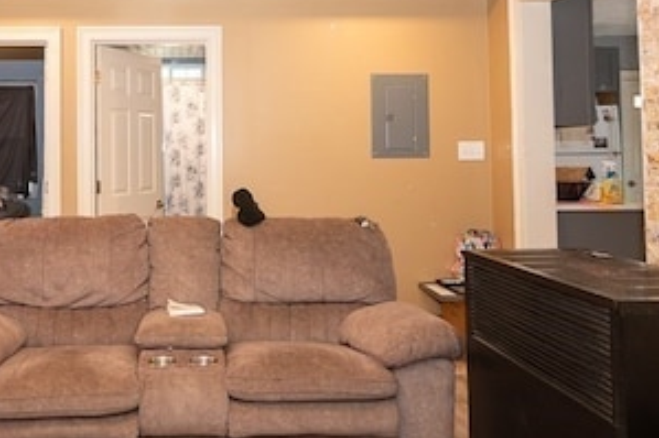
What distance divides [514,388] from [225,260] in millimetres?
1243

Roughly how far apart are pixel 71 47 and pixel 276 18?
137 centimetres

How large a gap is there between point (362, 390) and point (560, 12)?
2916 millimetres

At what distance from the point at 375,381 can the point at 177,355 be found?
0.69m

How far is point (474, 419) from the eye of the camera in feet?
8.21

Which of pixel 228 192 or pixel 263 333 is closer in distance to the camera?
pixel 263 333

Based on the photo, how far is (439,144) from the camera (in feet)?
15.0

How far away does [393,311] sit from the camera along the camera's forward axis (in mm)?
2644

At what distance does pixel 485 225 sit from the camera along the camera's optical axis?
4.67m

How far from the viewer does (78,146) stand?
13.3 feet

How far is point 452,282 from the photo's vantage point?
4417 millimetres

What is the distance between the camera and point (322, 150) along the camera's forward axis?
442cm

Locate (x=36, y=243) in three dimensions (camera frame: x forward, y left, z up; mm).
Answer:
(2686, 1256, -112)

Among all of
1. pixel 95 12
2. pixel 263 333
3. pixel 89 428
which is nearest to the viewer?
pixel 89 428

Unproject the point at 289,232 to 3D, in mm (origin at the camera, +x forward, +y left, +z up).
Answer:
(2961, 190, -51)

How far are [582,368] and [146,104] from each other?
3616mm

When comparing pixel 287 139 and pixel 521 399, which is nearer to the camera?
pixel 521 399

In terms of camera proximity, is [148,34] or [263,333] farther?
[148,34]

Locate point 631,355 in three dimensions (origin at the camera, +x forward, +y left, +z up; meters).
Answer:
(1.66, -0.63, -0.28)

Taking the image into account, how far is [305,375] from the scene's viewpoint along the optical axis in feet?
7.67

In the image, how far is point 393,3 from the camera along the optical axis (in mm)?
4429

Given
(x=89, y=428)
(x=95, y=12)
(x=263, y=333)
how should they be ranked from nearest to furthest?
(x=89, y=428), (x=263, y=333), (x=95, y=12)

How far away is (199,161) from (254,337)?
12.7 ft
